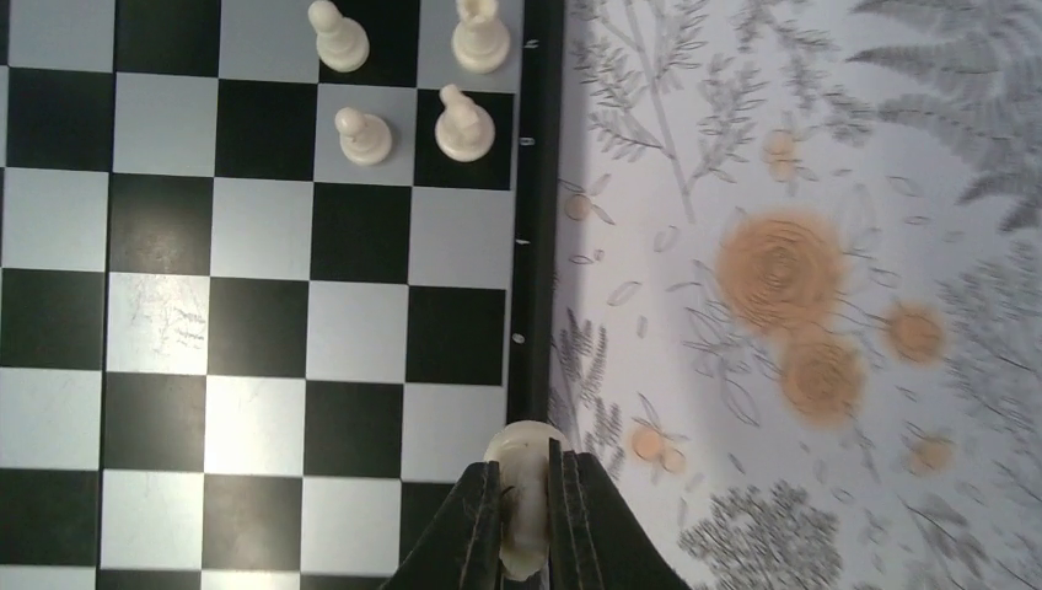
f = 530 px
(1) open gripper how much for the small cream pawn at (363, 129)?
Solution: Somewhere near 16 millimetres.
